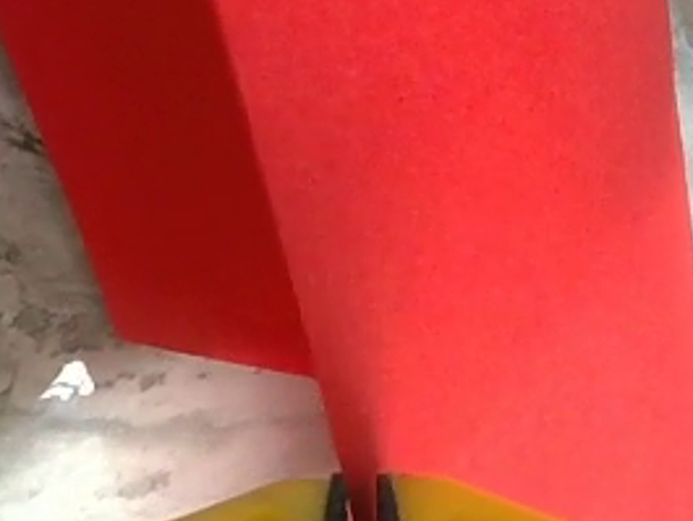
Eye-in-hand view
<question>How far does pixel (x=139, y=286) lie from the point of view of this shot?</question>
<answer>0.097 meters</answer>
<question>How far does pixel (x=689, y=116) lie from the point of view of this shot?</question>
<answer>0.167 meters</answer>
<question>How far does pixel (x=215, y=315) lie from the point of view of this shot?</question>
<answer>0.094 meters</answer>
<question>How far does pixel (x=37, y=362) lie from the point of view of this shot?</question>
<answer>0.102 meters</answer>
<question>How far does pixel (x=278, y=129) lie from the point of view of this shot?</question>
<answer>0.080 meters</answer>
